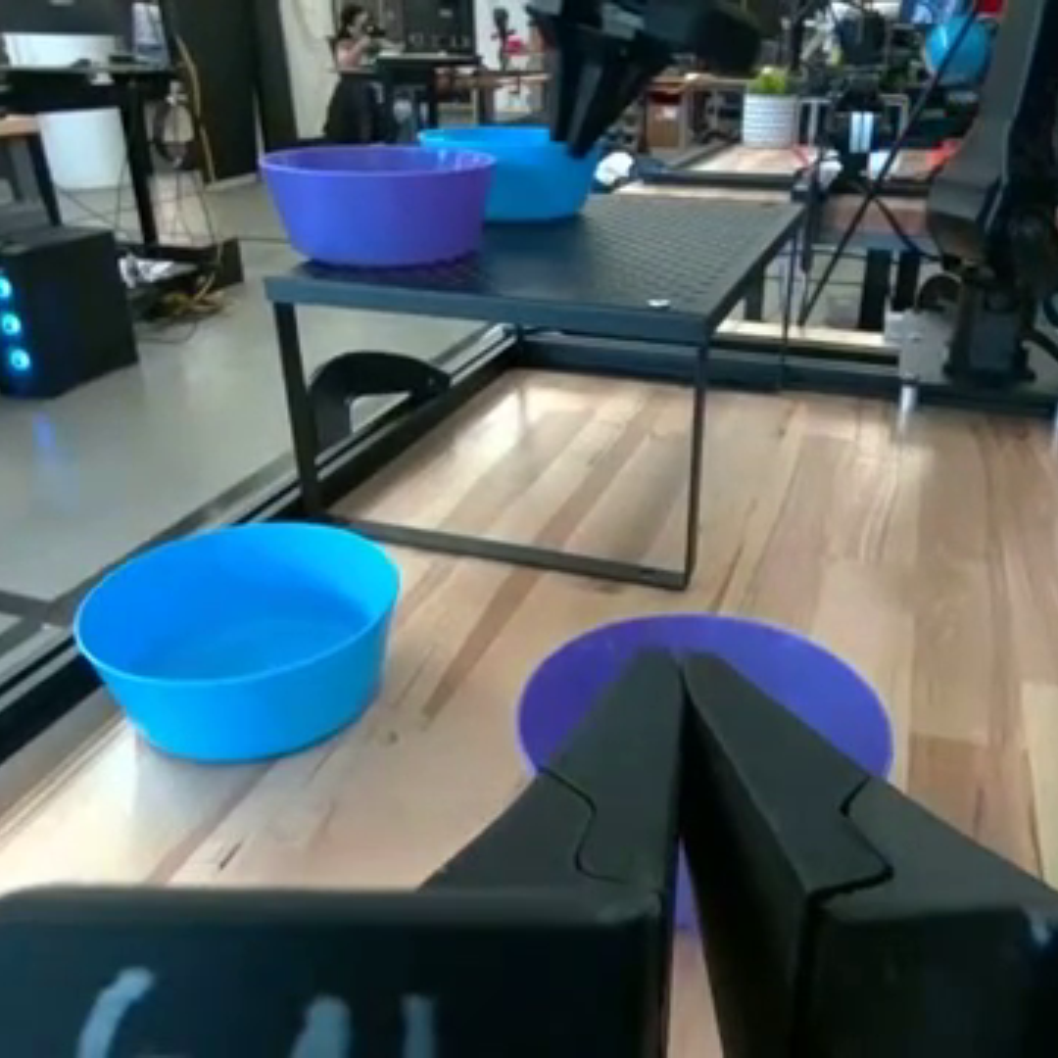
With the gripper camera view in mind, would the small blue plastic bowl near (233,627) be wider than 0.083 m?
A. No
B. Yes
B
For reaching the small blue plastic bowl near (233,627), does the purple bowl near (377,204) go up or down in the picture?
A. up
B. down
B
